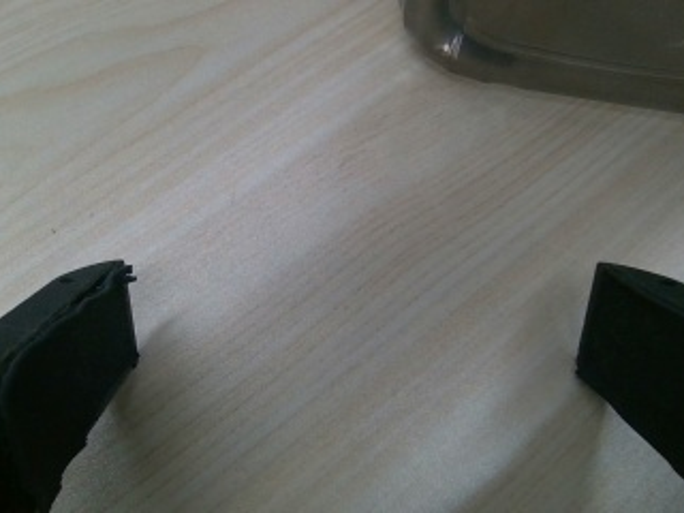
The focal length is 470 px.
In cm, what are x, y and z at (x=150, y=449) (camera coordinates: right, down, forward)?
(-3.8, 3.8, 8.9)

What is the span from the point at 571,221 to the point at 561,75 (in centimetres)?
4.9

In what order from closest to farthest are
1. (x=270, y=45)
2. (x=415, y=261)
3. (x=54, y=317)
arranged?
(x=54, y=317) → (x=415, y=261) → (x=270, y=45)

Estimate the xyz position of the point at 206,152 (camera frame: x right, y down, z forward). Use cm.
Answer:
(-3.6, -2.7, 12.1)

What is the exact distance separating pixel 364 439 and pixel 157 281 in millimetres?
57

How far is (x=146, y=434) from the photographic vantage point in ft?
0.297

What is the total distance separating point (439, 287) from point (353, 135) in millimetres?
47

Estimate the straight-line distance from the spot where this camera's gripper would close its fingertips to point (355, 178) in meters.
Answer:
0.028

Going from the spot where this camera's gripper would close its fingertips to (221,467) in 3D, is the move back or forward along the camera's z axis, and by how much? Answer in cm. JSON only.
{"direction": "back", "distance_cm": 2.5}

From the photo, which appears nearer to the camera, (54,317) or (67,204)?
(54,317)

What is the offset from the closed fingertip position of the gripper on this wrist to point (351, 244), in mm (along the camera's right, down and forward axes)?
(-1, -10, -3)

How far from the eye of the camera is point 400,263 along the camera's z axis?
0.361 feet

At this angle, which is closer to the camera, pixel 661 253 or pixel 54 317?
pixel 54 317

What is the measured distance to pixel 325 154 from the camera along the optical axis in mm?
122

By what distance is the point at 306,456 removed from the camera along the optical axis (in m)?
0.091

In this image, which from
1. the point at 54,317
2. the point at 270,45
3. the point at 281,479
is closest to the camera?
the point at 54,317

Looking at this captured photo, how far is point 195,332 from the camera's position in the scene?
0.100 m

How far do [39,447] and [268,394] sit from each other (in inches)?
1.75

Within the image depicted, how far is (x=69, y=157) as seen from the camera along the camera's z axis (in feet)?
0.386

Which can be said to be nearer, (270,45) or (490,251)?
(490,251)

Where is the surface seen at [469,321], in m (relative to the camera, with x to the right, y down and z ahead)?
(0.028, 0.014, 0.105)

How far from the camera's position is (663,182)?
0.408 feet

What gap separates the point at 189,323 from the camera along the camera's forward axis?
0.101m

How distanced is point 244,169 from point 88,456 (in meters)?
0.073

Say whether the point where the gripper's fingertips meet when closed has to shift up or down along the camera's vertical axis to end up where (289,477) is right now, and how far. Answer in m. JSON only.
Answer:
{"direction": "down", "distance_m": 0.035}

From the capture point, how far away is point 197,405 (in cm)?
9.4

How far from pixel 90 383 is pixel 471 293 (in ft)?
0.260
